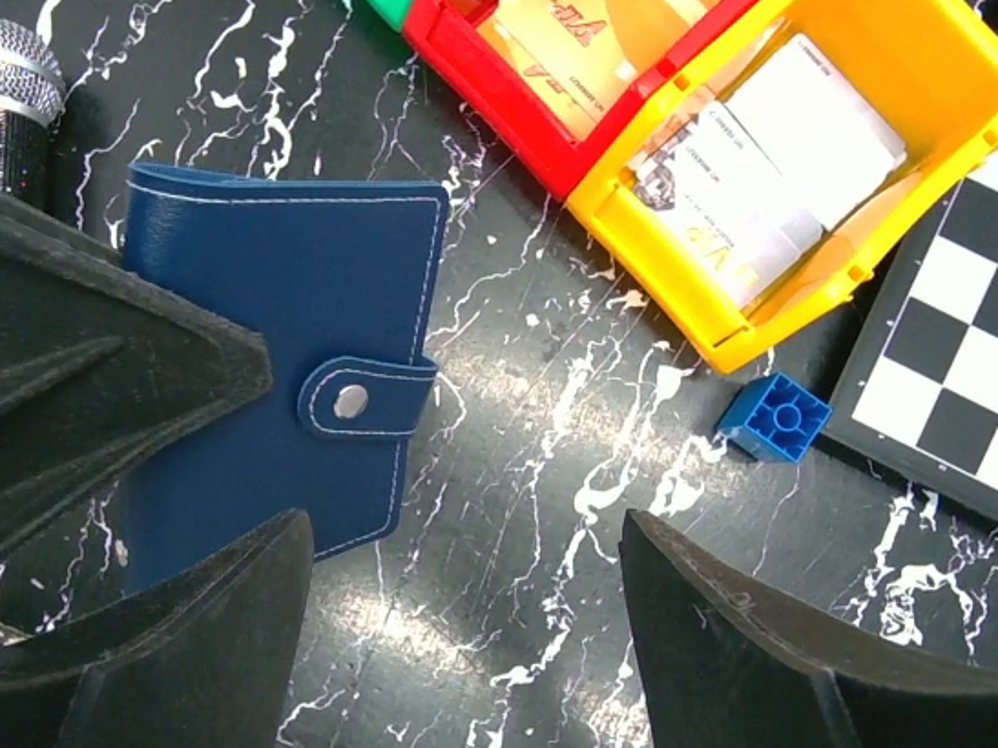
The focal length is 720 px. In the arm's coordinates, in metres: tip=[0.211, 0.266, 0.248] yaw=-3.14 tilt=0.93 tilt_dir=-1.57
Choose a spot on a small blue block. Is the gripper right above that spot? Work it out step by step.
Small blue block: at (776, 418)
Going straight down, the gripper lands at: (467, 503)
Error right in the picture ≈ 0.150 m
Error up in the picture ≈ 0.043 m
Picture right, in the arm's axes = (cos(yaw), sin(yaw)) = (cos(-3.14), sin(-3.14)) = (-1.000, -0.002)
Picture up, in the arm's axes = (-sin(yaw), cos(yaw)) = (0.002, -1.000)
Move = error right × picture right + error up × picture up = 0.150 × (-1.000, -0.002) + 0.043 × (0.002, -1.000) = (-0.150, -0.043) m
Target = tip + move = (0.211, 0.266) + (-0.150, -0.043) = (0.061, 0.223) m
Length of the move = √((-0.150)² + (-0.043)²) = 0.156 m
Lined up (within 0.02 m)? 0.156 ≥ 0.02, so no
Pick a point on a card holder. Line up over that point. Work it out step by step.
Card holder: at (318, 265)
Going straight down, the gripper lands at: (467, 503)
Error right in the picture ≈ -0.032 m
Error up in the picture ≈ 0.057 m
Picture right, in the arm's axes = (cos(yaw), sin(yaw)) = (cos(-3.14), sin(-3.14)) = (-1.000, -0.002)
Picture up, in the arm's axes = (-sin(yaw), cos(yaw)) = (0.002, -1.000)
Move = error right × picture right + error up × picture up = -0.032 × (-1.000, -0.002) + 0.057 × (0.002, -1.000) = (0.032, -0.057) m
Target = tip + move = (0.211, 0.266) + (0.032, -0.057) = (0.243, 0.209) m
Length of the move = √(0.032² + (-0.057)²) = 0.065 m
Lined up before the move (within 0.02 m)? 0.065 ≥ 0.02, so no
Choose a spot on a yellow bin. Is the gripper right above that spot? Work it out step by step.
Yellow bin: at (947, 83)
Going straight down, the gripper lands at: (467, 503)
Error right in the picture ≈ 0.232 m
Error up in the picture ≈ 0.206 m
Picture right, in the arm's axes = (cos(yaw), sin(yaw)) = (cos(-3.14), sin(-3.14)) = (-1.000, -0.002)
Picture up, in the arm's axes = (-sin(yaw), cos(yaw)) = (0.002, -1.000)
Move = error right × picture right + error up × picture up = 0.232 × (-1.000, -0.002) + 0.206 × (0.002, -1.000) = (-0.232, -0.206) m
Target = tip + move = (0.211, 0.266) + (-0.232, -0.206) = (-0.021, 0.060) m
Length of the move = √((-0.232)² + (-0.206)²) = 0.310 m
Lined up (within 0.02 m)? 0.310 ≥ 0.02, so no
